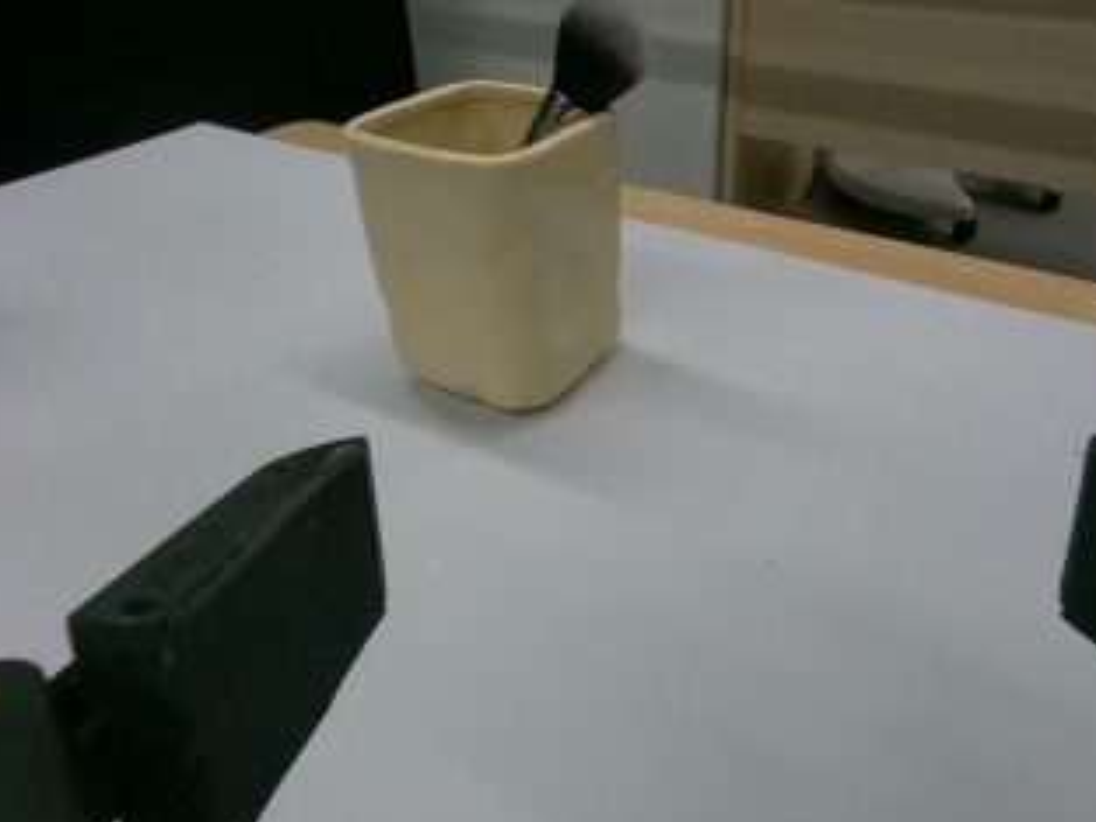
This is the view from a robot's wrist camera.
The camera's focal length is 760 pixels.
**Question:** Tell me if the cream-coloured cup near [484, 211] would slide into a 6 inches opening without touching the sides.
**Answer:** Yes.

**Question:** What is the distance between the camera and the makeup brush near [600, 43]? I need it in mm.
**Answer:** 268 millimeters.

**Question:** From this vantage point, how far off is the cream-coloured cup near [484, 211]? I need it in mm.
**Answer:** 257 millimeters.

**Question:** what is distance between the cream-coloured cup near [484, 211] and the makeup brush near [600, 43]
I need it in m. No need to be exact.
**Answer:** 0.07 meters.

